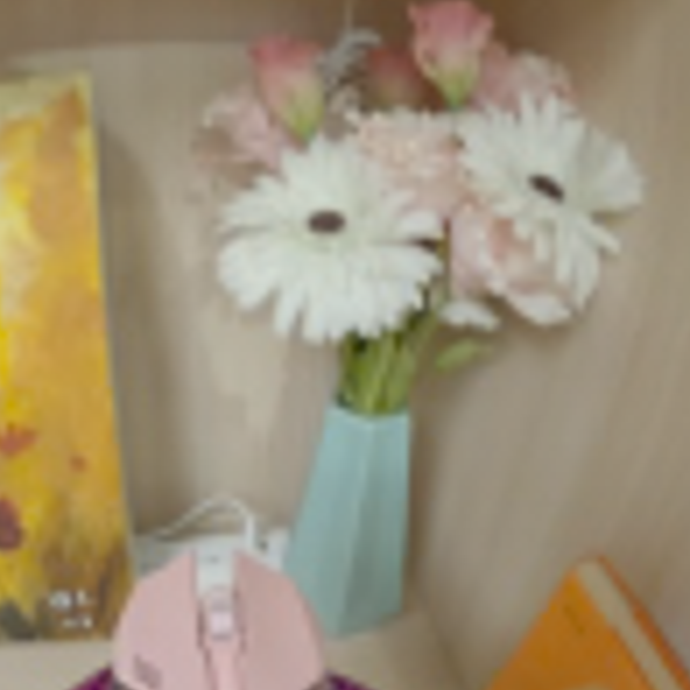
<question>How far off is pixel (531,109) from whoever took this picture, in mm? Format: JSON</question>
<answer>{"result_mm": 290}</answer>
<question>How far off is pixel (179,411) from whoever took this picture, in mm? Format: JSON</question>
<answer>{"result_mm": 473}</answer>
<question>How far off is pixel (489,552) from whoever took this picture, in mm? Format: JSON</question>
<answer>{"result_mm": 399}</answer>
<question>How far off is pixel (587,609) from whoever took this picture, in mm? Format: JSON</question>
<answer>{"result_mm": 258}</answer>
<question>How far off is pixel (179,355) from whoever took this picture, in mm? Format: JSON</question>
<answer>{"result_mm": 456}</answer>
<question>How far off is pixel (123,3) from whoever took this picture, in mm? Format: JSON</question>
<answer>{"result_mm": 340}</answer>
